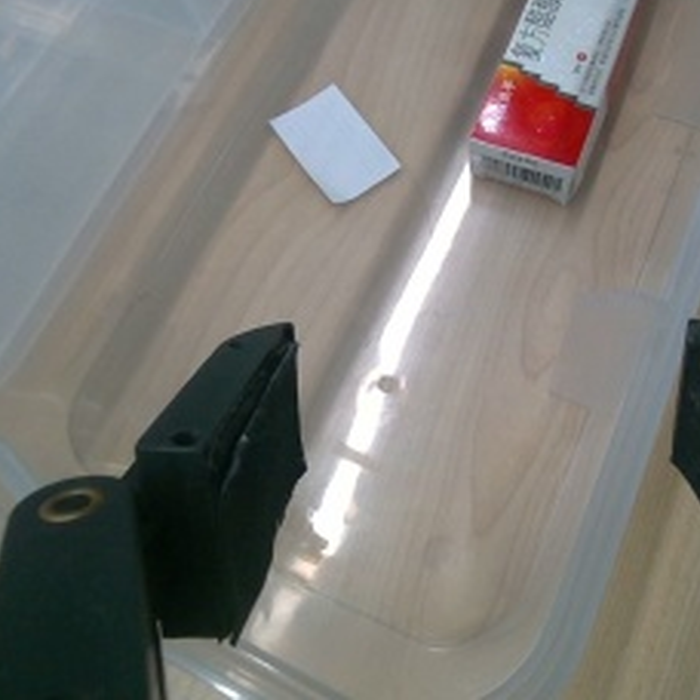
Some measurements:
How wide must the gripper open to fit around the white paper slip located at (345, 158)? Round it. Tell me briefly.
That'd be about 0.03 m.
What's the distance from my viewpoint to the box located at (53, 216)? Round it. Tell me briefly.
It's roughly 0.27 m from the lens.
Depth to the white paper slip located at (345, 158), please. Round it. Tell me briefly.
It's about 0.27 m away.
